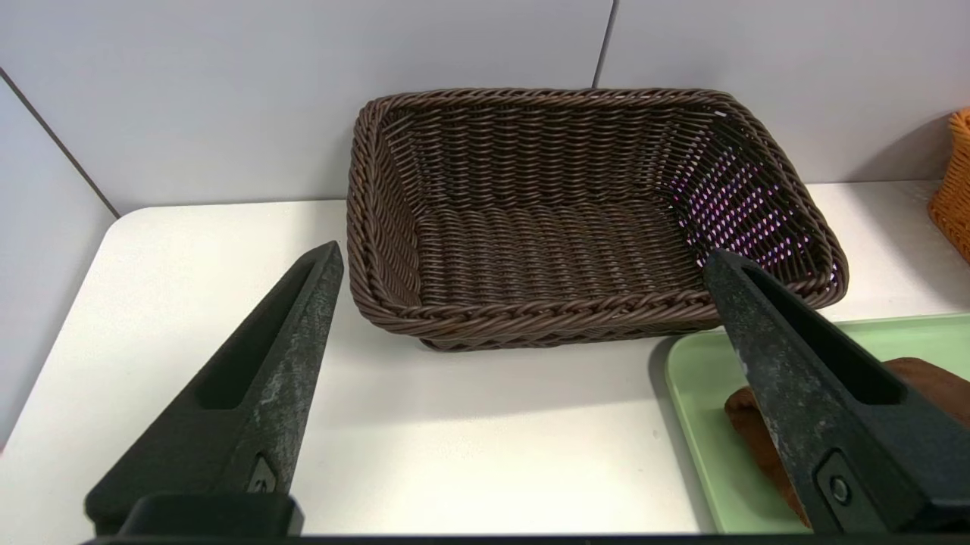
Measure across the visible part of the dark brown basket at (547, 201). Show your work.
Actual span ≈ 29.6 cm
Edges: (348, 224), (814, 205)
Span in pixels = √((814 − 348)² + (224 − 205)²) = 466 px
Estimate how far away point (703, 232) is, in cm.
39.8
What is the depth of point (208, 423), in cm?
7.0
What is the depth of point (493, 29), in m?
0.33
